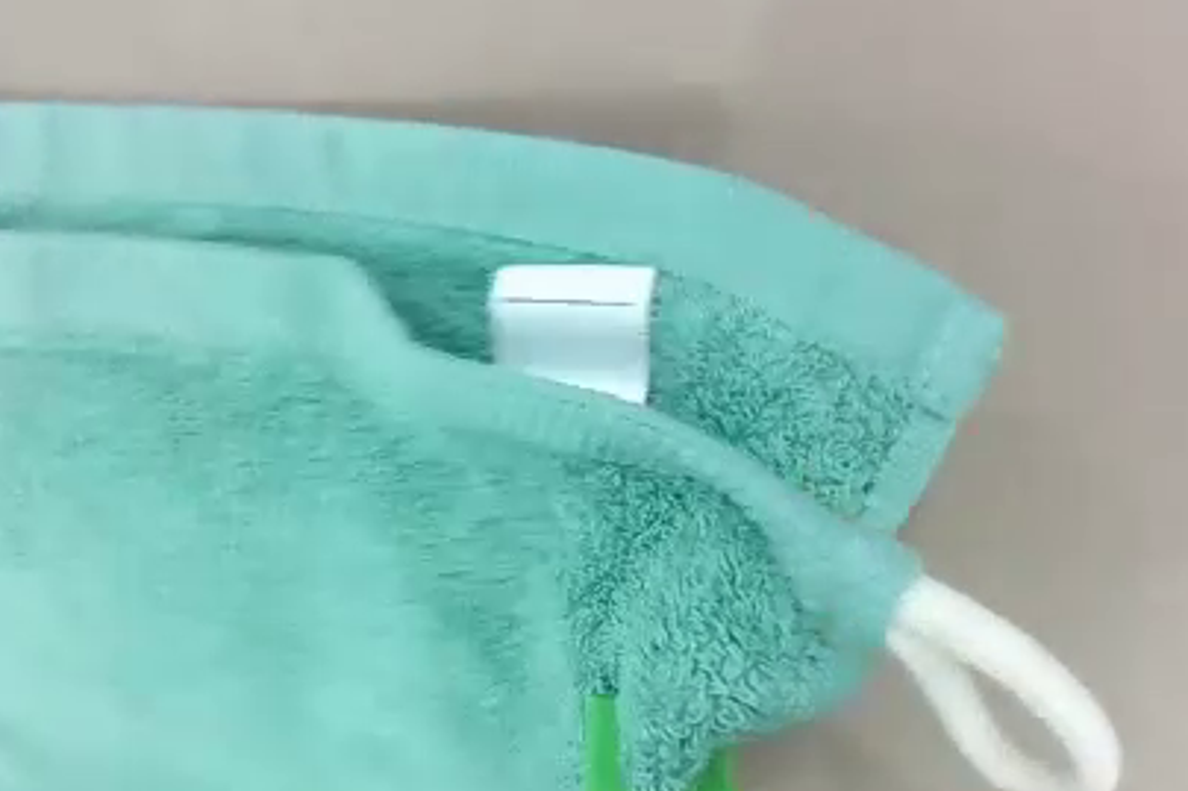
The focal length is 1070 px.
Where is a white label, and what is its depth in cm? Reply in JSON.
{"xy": [569, 330], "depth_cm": 15.9}
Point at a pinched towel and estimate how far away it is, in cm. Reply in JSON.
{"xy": [124, 519], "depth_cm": 17.4}
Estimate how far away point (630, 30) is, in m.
0.18
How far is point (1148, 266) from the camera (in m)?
0.20
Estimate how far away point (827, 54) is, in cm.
18.3
